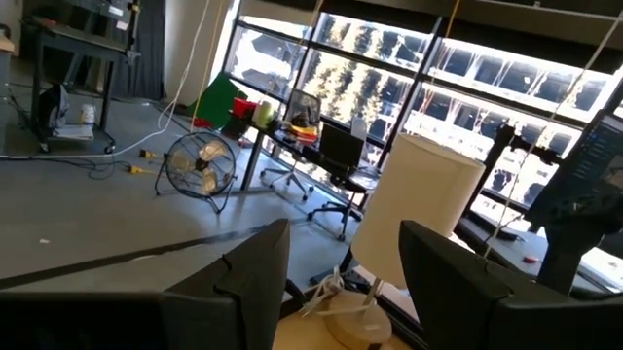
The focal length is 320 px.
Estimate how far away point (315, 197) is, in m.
3.752
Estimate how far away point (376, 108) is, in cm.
364.5
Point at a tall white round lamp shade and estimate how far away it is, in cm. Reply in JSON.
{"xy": [431, 176], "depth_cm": 49.3}
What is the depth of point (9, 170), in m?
2.150
